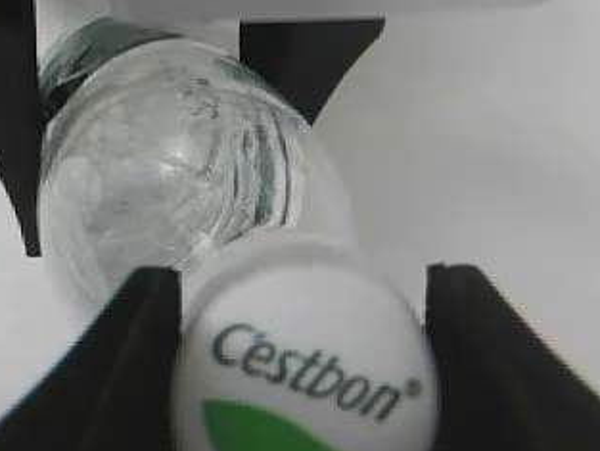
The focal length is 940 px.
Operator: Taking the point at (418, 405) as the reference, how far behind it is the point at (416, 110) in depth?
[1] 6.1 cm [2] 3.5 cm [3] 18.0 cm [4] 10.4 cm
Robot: [3]
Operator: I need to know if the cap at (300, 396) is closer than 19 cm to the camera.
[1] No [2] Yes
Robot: [2]
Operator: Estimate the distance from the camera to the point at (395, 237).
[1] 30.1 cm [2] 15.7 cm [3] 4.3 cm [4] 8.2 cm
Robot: [1]
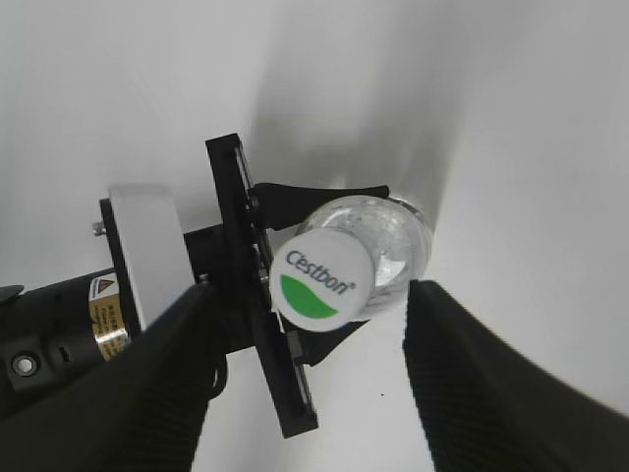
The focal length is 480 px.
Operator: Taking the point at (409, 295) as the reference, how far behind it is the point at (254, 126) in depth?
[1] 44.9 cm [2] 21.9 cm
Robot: [2]
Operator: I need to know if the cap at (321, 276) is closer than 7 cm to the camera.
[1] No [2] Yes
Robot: [1]
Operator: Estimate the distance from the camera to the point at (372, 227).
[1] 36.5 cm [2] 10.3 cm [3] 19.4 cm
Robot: [3]
